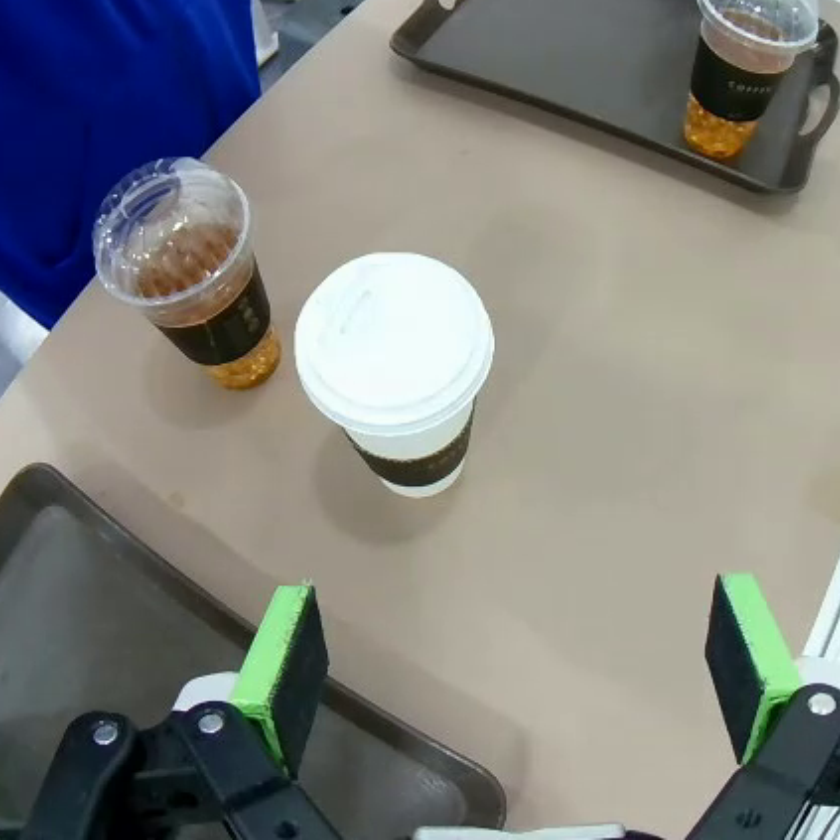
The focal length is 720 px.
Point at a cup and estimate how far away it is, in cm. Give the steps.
Location: (394, 334)
Edges: (338, 425), (480, 301)
Span in pixels = sqrt((480 - 338)^2 + (425 - 301)^2) = 189 px
Physical span ≈ 8.4 cm
Depth = focal length * physical span / span in pixels = 720 * 8.4 / 189 = 32.0 cm
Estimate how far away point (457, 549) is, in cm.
43.7
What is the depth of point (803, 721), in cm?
8.8
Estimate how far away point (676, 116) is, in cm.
59.5
